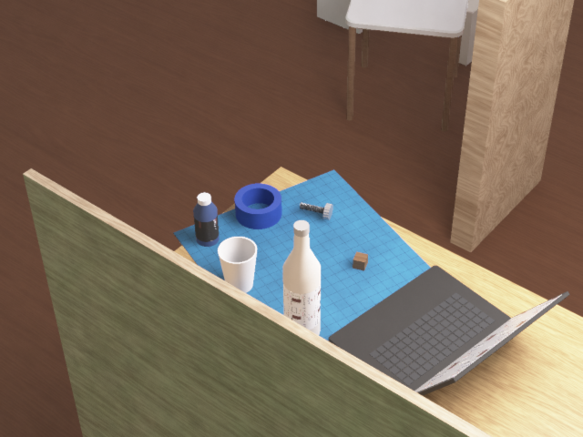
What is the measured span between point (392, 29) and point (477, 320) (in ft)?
6.372

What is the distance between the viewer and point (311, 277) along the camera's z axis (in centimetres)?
214.6

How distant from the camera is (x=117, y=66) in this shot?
4635 millimetres

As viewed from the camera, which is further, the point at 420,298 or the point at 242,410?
the point at 420,298

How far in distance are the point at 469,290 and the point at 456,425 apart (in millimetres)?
826

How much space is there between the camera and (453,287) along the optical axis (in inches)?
93.25

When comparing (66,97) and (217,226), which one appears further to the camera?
(66,97)

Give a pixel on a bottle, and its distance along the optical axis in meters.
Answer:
(302, 281), 2.143 meters

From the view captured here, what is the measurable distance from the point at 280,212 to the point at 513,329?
2.234 feet

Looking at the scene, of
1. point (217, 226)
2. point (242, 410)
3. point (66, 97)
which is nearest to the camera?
point (242, 410)

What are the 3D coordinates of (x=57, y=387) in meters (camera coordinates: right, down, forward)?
(-0.718, 0.520, 3.333)

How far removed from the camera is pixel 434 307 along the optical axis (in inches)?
91.52

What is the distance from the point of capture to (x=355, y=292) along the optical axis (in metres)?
2.376

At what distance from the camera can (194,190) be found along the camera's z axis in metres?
4.021

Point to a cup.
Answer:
(238, 261)

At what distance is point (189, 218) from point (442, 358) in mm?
1841

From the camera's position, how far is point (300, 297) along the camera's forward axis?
2173 millimetres

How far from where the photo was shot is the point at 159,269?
1.859 m

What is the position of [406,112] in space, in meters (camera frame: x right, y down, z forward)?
(0.464, -0.428, 4.369)
